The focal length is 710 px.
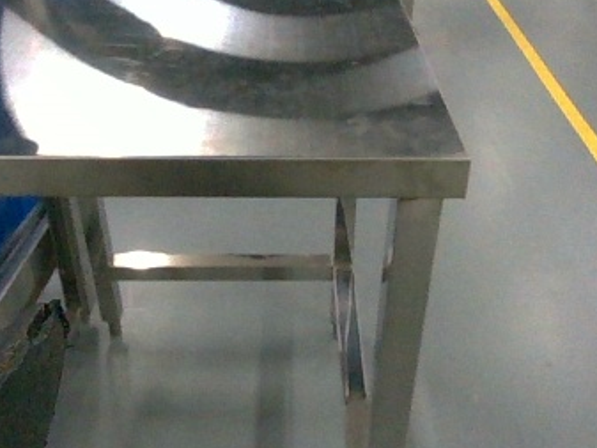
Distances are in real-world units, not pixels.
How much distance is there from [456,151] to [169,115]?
24.4 cm

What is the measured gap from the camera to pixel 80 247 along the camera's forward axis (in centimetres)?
135.8

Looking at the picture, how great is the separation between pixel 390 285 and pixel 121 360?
0.95 m

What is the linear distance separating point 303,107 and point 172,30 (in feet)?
0.81

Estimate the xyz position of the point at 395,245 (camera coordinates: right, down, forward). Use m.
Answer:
(0.082, 0.017, 0.605)

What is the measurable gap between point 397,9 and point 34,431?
818mm

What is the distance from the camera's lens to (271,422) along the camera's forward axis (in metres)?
1.32

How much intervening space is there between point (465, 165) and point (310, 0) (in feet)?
1.37

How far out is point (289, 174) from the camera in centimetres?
55.6

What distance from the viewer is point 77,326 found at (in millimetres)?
1464

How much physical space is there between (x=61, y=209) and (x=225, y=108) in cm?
76.8

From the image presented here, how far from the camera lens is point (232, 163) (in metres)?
0.55

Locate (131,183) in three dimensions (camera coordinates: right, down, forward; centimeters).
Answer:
(-13.1, -3.2, 55.8)

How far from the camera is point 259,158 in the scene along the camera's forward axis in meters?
0.55

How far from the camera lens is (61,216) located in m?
1.31

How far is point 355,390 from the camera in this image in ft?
3.71

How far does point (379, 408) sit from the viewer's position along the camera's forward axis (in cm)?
72.8

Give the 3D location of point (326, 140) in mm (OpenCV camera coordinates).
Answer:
(23, -68, 574)
